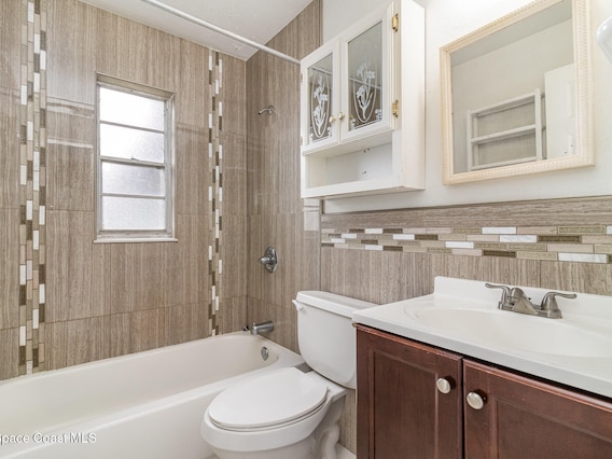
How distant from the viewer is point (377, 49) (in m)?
1.27

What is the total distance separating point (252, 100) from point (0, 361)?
86.2 inches

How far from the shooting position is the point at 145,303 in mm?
2002

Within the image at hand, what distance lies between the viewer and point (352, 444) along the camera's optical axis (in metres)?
1.56

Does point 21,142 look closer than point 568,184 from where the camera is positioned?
No

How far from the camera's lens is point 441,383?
2.44ft

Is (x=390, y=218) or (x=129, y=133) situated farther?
(x=129, y=133)

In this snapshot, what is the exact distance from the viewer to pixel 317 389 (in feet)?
4.54

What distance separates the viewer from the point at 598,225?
89 cm

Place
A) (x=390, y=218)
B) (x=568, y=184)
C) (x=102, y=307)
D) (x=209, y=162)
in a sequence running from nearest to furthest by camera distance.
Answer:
(x=568, y=184), (x=390, y=218), (x=102, y=307), (x=209, y=162)

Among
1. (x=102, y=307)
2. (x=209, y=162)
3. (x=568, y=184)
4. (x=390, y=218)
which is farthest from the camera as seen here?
(x=209, y=162)

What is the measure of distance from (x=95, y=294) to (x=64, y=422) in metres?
0.67

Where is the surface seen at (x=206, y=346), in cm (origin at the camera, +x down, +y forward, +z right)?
(80, 215, -69)

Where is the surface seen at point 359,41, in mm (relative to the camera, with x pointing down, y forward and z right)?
(-796, 1345, 223)

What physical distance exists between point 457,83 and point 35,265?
2.20 meters

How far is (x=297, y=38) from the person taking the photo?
6.51 feet

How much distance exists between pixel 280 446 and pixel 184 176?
5.62 ft

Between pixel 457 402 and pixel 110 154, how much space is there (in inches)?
86.3

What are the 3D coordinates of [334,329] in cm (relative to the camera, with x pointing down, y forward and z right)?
(44, 140, 12)

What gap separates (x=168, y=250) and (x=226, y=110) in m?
1.13

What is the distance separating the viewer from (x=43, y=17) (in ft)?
5.53

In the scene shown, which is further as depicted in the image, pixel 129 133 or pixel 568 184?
pixel 129 133

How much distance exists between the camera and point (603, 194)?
0.88 meters
